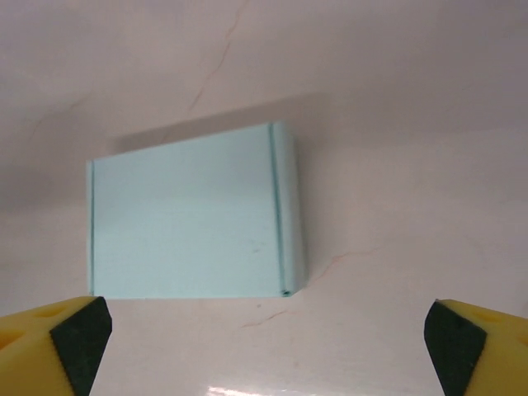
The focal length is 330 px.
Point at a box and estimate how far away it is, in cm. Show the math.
Pixel: (194, 218)
Opposite edges: (185, 140), (200, 298)
Size in the image = √((200 - 185)² + (298 - 140)²) = 159 px
True size ≈ 10.2 cm
Depth = focal length × true size / size in the image = 330 × 10.2 / 159 = 21.2 cm
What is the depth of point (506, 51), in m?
0.189
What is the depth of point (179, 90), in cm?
27.0
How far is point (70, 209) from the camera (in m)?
0.302
